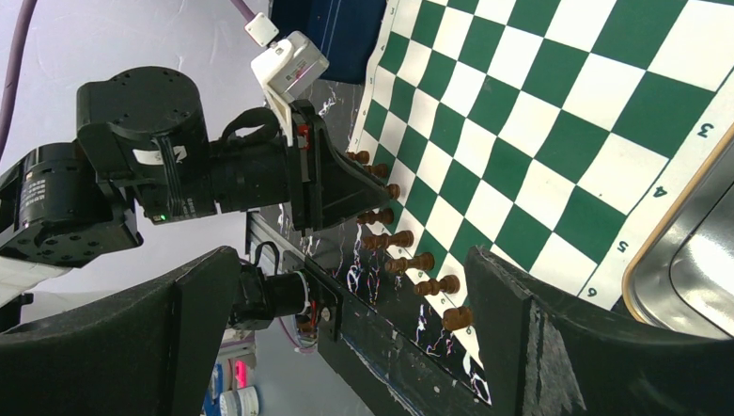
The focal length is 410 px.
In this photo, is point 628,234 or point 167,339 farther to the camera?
point 628,234

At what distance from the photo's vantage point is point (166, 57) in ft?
2.31

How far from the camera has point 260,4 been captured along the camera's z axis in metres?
0.76

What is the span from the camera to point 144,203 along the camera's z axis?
0.29 metres

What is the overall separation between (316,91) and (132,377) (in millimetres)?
534

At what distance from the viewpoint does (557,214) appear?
0.27 metres

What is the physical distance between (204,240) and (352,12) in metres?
0.58

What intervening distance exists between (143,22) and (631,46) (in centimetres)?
72.2

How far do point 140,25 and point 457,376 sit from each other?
0.72 m

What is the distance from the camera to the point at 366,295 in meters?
0.49

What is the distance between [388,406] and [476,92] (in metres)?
0.34

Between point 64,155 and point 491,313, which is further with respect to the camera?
point 64,155

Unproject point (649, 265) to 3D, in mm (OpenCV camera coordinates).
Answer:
(151, 31, 214)

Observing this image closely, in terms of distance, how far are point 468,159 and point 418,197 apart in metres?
0.07

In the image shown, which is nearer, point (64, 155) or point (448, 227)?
point (64, 155)

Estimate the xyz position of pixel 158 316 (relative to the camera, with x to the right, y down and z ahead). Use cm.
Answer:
(-4.8, 2.5, 9.4)

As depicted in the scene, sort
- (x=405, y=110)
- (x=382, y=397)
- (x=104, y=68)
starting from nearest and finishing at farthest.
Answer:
(x=405, y=110), (x=382, y=397), (x=104, y=68)

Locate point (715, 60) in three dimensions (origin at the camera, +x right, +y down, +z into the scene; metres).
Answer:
(0.171, -0.072, 0.196)

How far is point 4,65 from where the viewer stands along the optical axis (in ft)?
1.98

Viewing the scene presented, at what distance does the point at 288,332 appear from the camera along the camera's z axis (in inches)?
27.74

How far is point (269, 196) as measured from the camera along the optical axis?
0.33 meters

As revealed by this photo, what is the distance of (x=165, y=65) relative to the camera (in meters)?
0.71

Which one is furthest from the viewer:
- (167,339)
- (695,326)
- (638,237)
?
(638,237)
